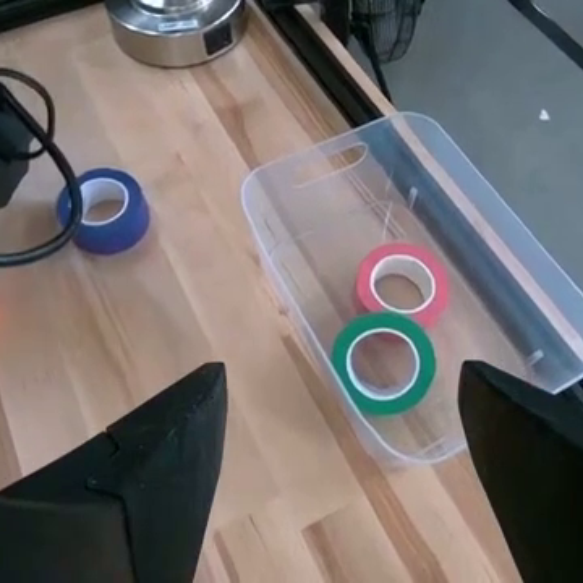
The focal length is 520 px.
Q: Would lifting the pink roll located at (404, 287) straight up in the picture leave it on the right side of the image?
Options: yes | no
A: yes
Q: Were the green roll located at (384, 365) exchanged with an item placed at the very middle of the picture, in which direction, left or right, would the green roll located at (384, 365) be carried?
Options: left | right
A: left
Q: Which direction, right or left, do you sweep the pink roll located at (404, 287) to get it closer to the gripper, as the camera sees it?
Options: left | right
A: left
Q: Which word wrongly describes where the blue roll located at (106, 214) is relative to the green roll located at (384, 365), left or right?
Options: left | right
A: right
